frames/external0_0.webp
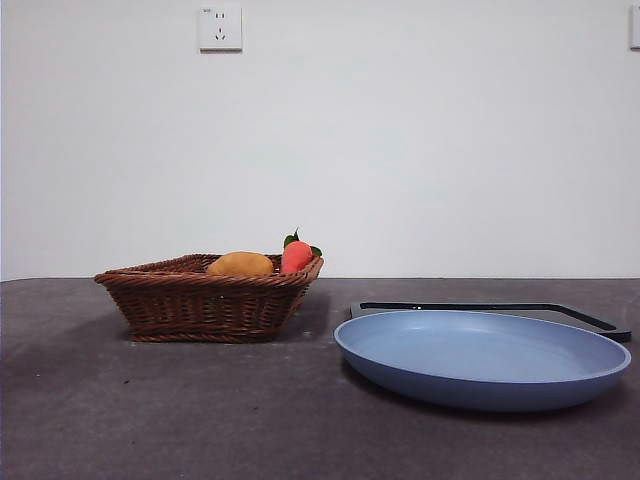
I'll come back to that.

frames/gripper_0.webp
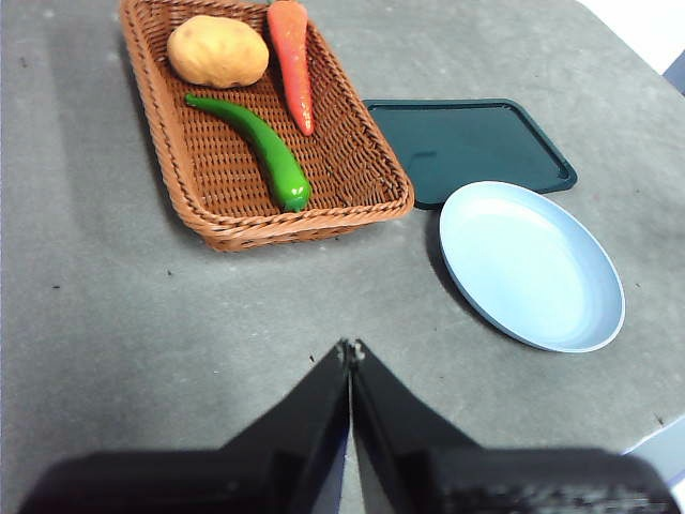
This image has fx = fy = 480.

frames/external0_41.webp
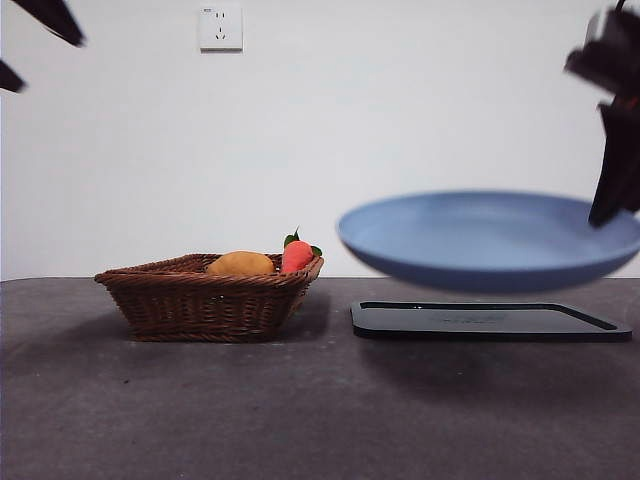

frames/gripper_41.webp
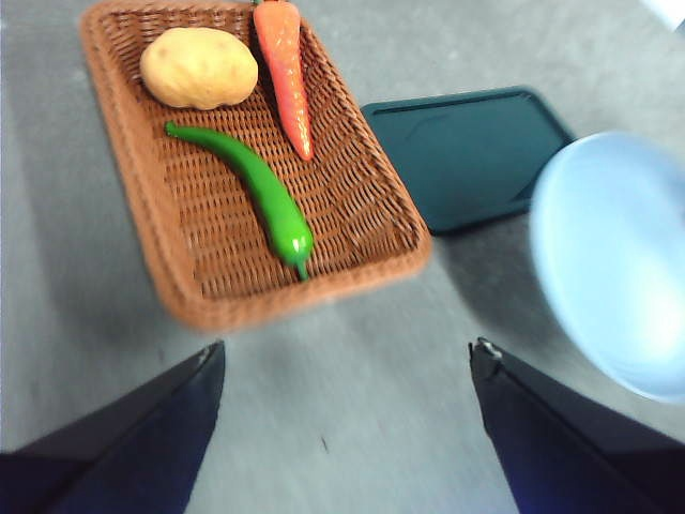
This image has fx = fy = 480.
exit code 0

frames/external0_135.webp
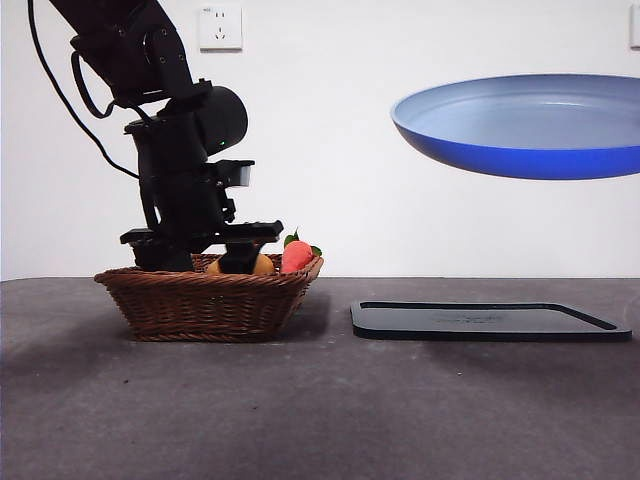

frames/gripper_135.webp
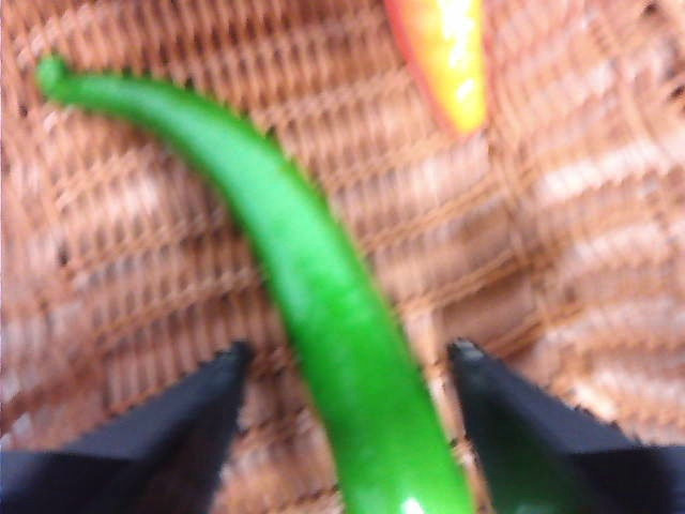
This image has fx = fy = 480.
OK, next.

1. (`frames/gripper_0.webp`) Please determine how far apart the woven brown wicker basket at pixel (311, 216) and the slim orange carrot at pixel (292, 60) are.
0.207 meters
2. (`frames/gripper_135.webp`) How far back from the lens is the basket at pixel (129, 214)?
0.144 meters
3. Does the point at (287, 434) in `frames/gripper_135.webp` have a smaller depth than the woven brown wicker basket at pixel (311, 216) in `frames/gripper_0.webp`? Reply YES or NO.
YES
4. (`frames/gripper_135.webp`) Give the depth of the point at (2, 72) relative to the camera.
0.137 meters
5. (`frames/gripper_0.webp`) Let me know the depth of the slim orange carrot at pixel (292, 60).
0.479 meters
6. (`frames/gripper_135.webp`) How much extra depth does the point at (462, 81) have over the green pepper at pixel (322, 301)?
0.026 meters
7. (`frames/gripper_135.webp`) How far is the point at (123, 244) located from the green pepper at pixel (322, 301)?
0.071 meters
